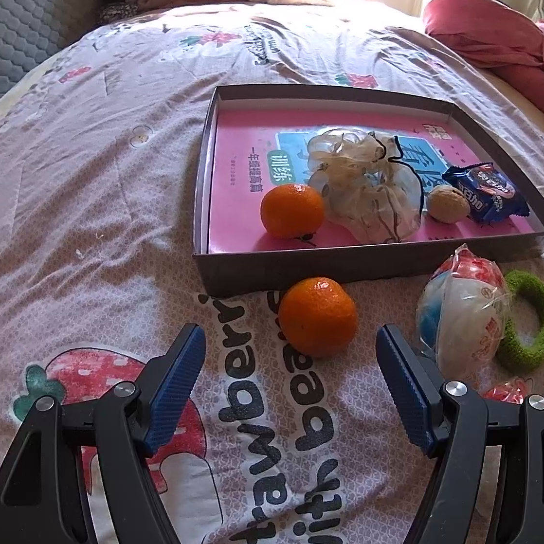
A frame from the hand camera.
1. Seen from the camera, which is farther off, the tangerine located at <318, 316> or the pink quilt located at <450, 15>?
The pink quilt.
